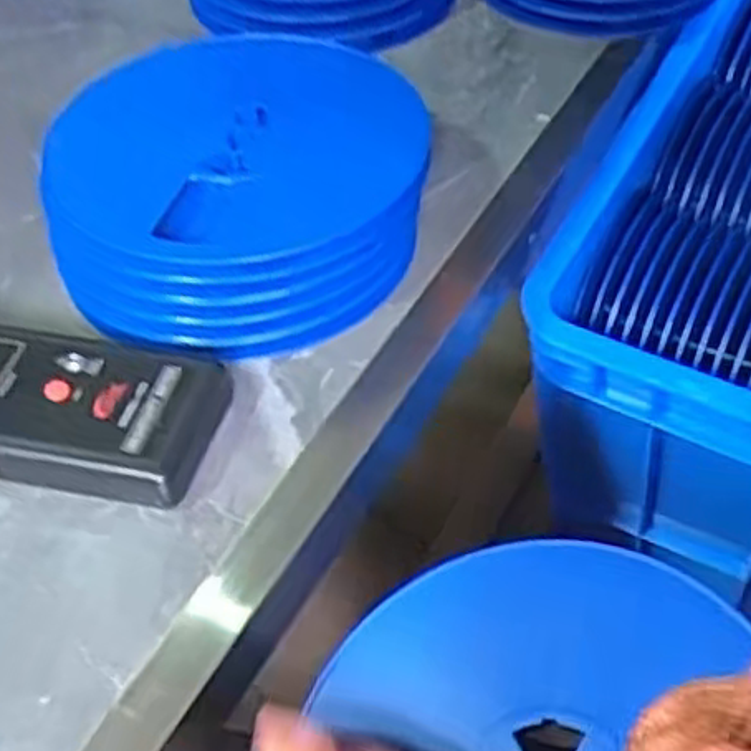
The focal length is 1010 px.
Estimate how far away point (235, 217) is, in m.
0.463
